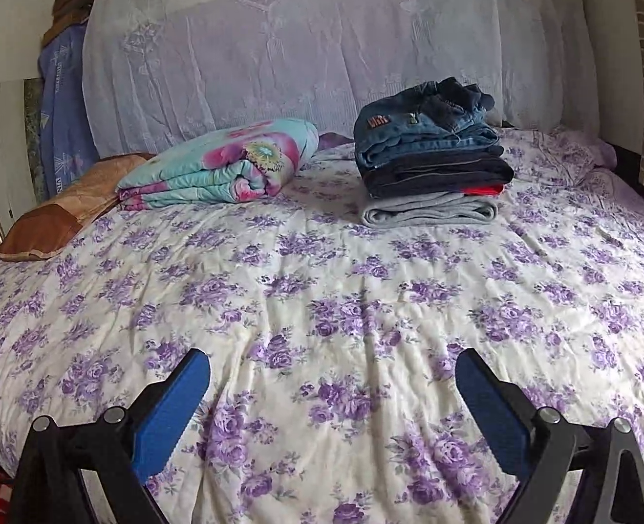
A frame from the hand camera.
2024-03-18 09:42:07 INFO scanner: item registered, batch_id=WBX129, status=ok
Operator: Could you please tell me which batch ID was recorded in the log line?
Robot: The recorded batch ID is WBX129.
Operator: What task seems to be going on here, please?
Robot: Folding or tidying laundry on a bed
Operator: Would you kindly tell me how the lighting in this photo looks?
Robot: Soft and fairly even indoor light
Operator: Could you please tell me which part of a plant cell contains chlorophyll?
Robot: The chloroplast
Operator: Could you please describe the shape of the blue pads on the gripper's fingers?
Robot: The blue pads are flat and roughly rectangular.
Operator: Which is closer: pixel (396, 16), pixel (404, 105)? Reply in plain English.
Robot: Pixel (404, 105), it seems.
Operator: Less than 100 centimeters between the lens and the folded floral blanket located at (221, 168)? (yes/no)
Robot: Yes
